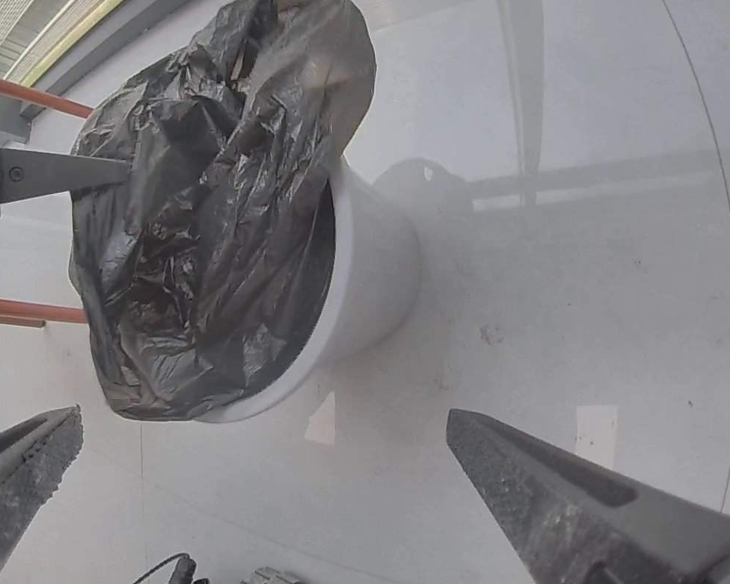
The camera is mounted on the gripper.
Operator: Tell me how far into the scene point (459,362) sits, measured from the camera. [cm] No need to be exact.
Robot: 40 centimeters
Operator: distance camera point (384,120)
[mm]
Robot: 431 millimeters
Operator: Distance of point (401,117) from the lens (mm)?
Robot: 423 millimeters
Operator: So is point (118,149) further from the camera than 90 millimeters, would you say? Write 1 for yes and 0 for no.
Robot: 1
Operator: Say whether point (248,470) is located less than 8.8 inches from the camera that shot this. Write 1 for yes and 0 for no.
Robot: 0
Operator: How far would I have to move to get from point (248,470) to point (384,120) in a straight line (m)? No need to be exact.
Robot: 0.48 meters
